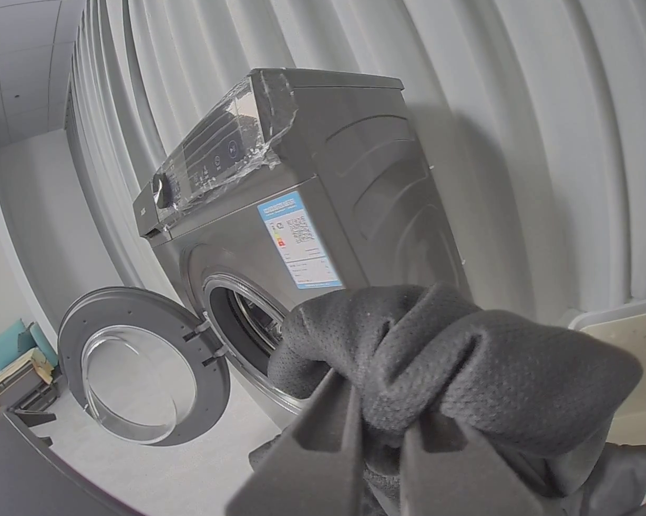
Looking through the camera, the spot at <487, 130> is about 0.508 meters away.
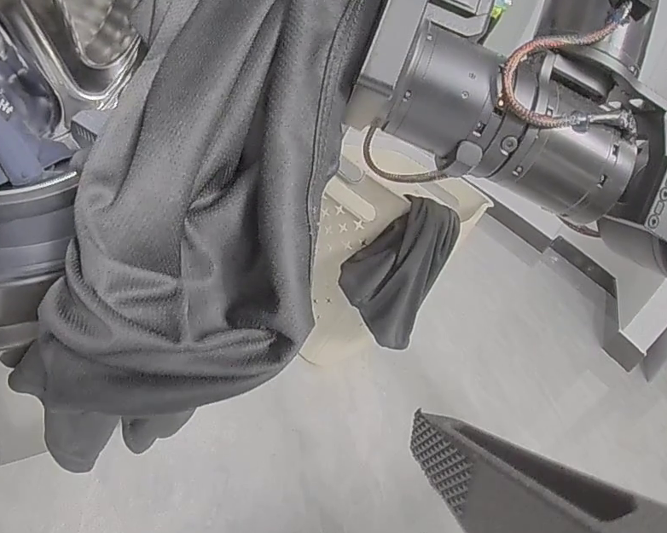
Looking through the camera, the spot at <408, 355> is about 0.989 meters away.
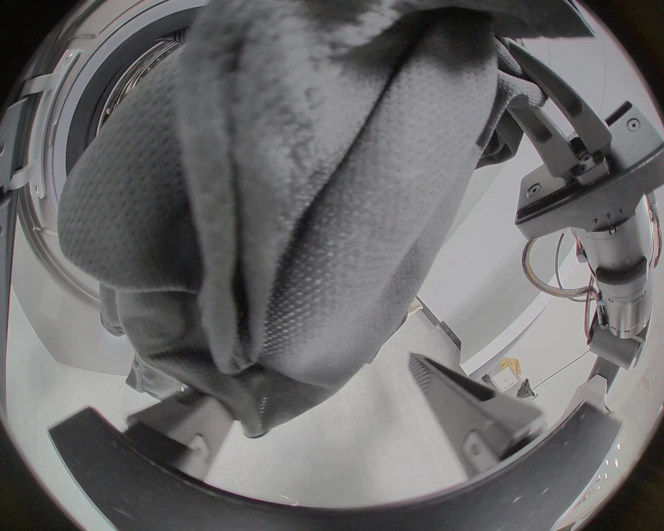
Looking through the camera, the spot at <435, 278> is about 2.105 meters away.
